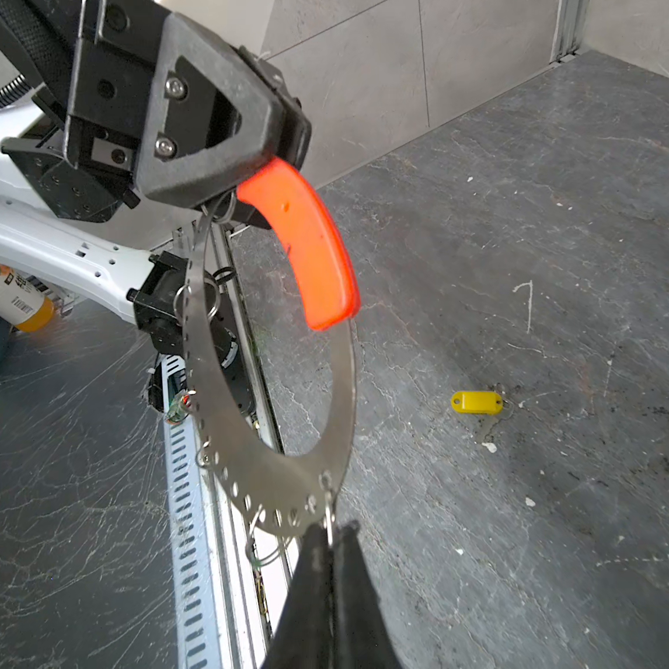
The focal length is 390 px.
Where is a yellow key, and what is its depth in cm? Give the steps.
Location: (476, 401)
Opposite edges: (451, 403), (504, 403)
Apparent span = 504 - 451 = 53 px
Actual span ≈ 5.1 cm
Distance = focal length × actual span / apparent span = 390 × 5.1 / 53 = 37.5 cm
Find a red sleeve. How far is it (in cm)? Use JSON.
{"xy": [312, 253], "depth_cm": 11.4}
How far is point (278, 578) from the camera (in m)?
0.361
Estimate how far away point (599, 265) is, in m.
0.445
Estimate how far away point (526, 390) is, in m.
0.390
